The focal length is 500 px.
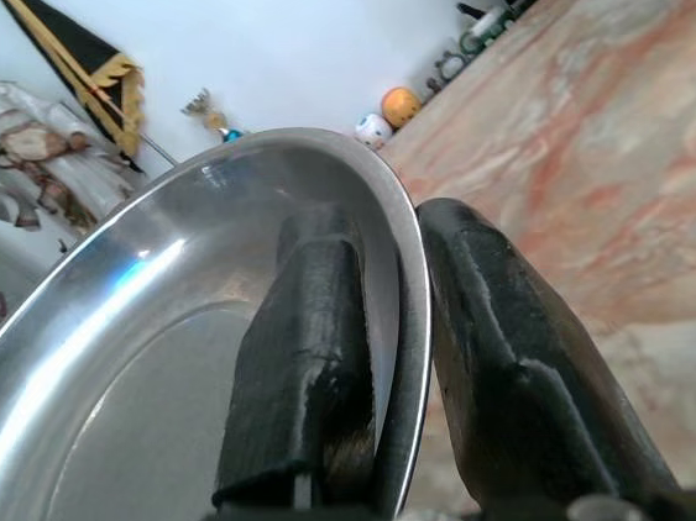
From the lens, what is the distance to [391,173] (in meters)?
0.11

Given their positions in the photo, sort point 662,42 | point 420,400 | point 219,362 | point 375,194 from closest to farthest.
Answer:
point 420,400 < point 375,194 < point 219,362 < point 662,42

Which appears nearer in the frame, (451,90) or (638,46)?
(638,46)

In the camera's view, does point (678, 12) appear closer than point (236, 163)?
No

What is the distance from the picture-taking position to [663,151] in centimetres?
28.9

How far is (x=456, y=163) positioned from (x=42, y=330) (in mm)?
426

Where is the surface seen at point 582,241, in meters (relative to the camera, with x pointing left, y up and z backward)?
(-0.134, 0.011, -0.287)

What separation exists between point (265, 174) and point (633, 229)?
20.1 centimetres

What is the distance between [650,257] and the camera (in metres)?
0.24

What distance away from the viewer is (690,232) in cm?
23.3

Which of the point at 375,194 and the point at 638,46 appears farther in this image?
the point at 638,46

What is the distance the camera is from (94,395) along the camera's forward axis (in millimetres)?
198

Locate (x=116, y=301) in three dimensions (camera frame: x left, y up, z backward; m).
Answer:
(0.099, -0.018, -0.214)

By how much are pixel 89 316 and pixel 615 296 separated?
240mm

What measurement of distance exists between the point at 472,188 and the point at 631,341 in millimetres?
259

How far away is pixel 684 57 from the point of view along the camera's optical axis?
34.1 cm

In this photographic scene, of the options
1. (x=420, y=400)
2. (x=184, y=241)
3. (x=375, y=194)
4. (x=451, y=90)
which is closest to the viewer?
(x=420, y=400)

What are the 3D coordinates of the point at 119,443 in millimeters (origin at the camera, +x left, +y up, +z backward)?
(79, -64, -174)

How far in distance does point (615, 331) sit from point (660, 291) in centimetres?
2.6

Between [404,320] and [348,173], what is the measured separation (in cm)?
6.2

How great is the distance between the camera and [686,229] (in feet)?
0.78

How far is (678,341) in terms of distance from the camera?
0.20m

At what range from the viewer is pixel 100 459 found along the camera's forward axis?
0.17 meters
